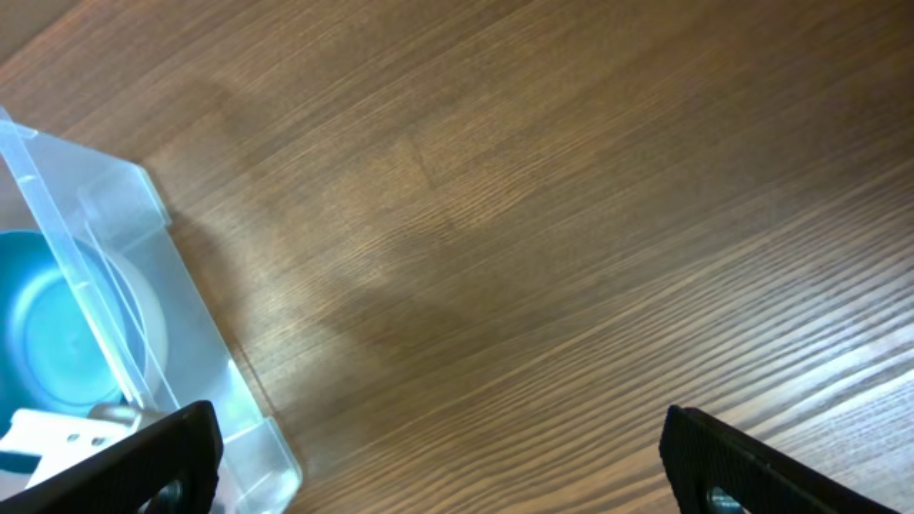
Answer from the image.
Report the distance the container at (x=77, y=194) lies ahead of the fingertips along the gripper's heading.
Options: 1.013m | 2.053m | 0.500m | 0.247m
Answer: 0.247m
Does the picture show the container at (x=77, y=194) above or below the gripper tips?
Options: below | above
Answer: above
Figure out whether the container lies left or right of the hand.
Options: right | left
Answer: left
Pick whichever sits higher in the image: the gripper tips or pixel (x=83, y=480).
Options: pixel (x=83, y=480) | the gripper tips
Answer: the gripper tips
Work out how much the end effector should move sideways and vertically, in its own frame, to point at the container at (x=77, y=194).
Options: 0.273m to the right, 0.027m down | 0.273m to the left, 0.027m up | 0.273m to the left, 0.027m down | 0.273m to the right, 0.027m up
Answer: 0.273m to the left, 0.027m down
